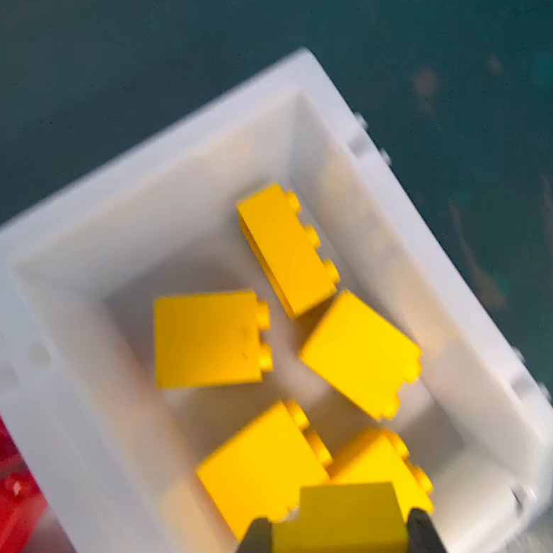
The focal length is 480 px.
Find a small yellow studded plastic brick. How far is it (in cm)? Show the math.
Location: (206, 327)
Opposite edges: (155, 343), (259, 336)
Apparent size = √((259 - 155)² + (343 - 336)²) = 104 px
Actual size ≈ 3.9 cm
Depth = focal length · actual size / apparent size = 480 · 3.9 / 104 = 18.0 cm
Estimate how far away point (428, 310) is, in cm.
16.3
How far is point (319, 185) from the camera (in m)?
0.19
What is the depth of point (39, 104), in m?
0.22
